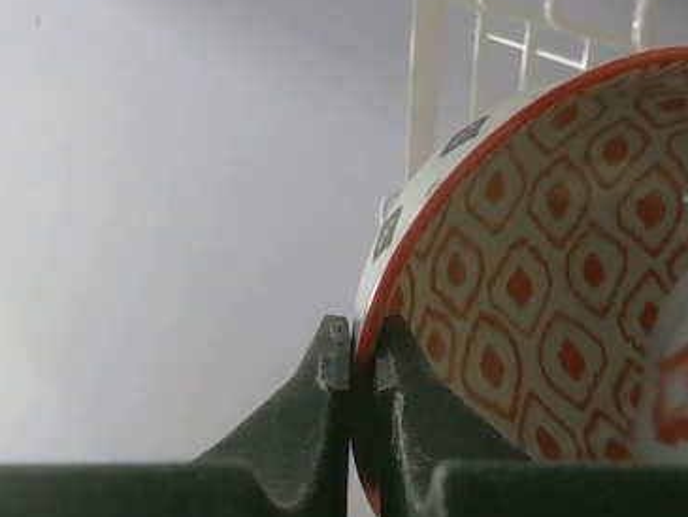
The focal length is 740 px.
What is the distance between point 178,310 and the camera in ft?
2.74

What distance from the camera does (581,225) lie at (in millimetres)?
175

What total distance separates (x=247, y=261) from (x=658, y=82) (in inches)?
25.99

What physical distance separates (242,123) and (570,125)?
0.61m

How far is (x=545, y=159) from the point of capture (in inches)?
6.46

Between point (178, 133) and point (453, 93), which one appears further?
point (178, 133)

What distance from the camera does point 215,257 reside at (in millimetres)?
797

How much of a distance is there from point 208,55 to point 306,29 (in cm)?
10.8

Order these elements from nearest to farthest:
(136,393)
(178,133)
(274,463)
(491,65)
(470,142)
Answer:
(274,463)
(470,142)
(491,65)
(178,133)
(136,393)

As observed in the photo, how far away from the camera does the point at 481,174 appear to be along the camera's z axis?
0.16 m

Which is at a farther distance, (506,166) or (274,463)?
(506,166)

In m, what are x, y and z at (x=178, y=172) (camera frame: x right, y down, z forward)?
(-0.174, -0.090, 0.784)

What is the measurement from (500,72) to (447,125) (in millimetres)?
67

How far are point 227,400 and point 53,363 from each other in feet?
0.78

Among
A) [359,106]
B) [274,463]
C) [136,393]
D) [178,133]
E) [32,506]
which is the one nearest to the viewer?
[32,506]

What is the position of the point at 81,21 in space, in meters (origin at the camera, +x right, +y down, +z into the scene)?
(-0.272, -0.246, 0.772)

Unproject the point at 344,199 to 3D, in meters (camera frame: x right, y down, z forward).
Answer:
(0.000, -0.058, 0.728)

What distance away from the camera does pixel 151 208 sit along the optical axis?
807mm

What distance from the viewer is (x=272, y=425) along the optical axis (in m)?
0.09

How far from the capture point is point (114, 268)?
2.781 ft

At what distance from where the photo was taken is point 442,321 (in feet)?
0.53

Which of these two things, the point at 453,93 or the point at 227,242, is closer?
the point at 453,93

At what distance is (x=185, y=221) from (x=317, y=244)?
5.98 inches
